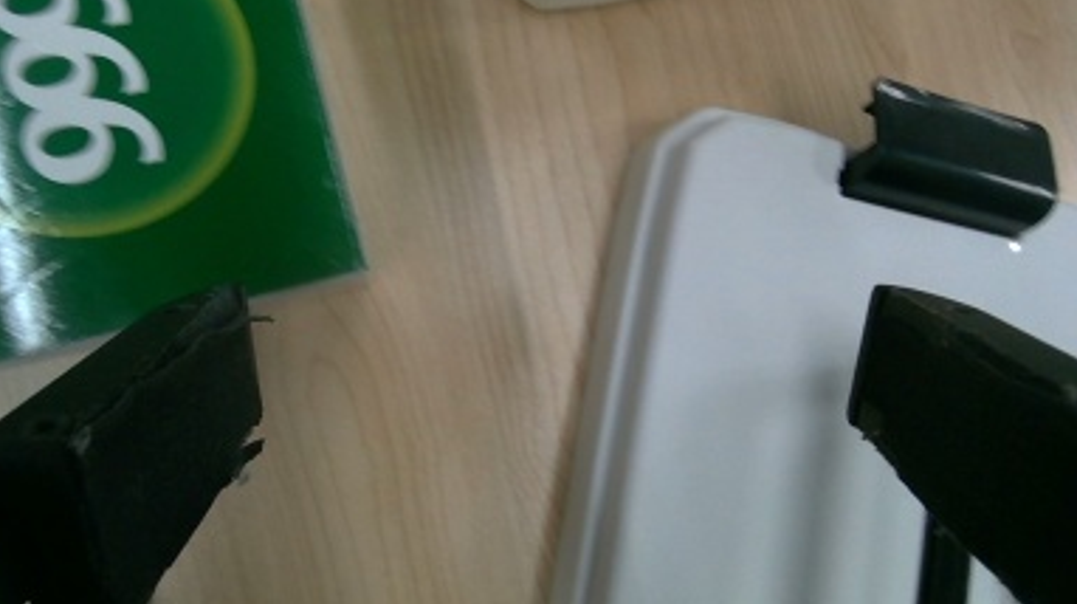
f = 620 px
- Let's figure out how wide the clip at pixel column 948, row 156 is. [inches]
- 1.4 inches wide.
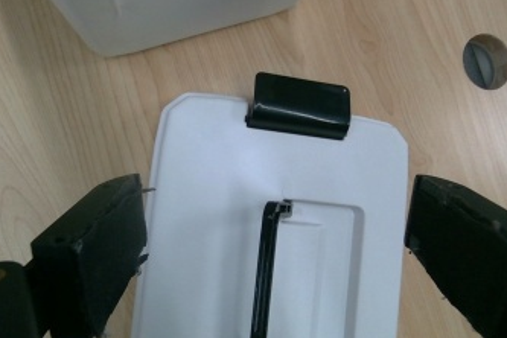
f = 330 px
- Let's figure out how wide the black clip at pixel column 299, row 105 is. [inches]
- 1.4 inches wide.
